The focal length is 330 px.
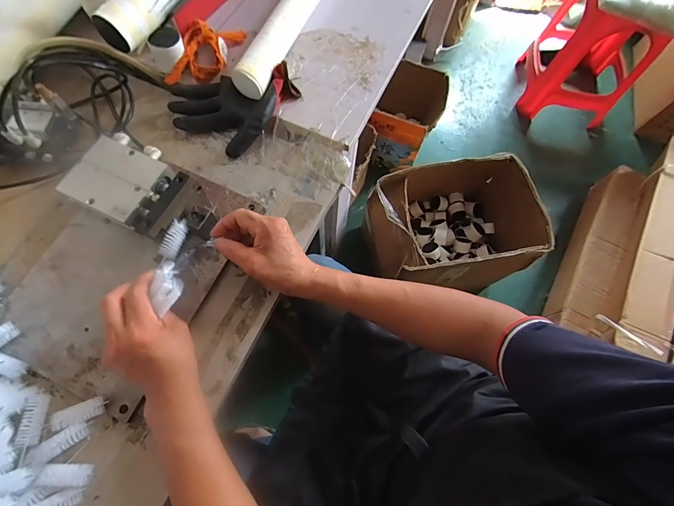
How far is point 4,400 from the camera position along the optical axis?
35.8cm

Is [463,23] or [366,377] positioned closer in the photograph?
[366,377]

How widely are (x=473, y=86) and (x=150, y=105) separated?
1.440 meters

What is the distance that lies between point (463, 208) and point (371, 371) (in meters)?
0.799

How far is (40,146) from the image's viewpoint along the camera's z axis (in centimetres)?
46.9

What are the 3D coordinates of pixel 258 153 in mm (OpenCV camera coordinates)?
(-122, -154, 516)

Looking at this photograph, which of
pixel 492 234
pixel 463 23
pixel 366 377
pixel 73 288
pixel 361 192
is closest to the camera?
pixel 73 288

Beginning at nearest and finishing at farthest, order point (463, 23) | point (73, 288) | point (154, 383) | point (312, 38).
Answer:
point (154, 383) → point (73, 288) → point (312, 38) → point (463, 23)

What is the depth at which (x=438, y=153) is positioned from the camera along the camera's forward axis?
142.1 cm

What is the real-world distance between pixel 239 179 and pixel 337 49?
29.1 cm

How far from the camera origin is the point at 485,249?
107.9 cm

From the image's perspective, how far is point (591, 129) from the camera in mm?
1467

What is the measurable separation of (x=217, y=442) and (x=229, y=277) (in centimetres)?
19.6

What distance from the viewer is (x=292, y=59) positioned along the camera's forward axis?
1.848 feet

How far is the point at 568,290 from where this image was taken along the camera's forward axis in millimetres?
1095

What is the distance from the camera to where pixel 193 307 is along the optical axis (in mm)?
421

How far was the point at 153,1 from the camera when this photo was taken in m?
0.440

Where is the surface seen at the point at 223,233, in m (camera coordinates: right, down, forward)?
(-0.141, -0.024, 0.409)

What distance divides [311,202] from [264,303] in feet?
0.532

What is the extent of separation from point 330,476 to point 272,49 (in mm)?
654

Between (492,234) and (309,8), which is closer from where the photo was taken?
(309,8)

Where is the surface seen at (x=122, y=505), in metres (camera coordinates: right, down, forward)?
(-0.238, 0.281, 0.364)
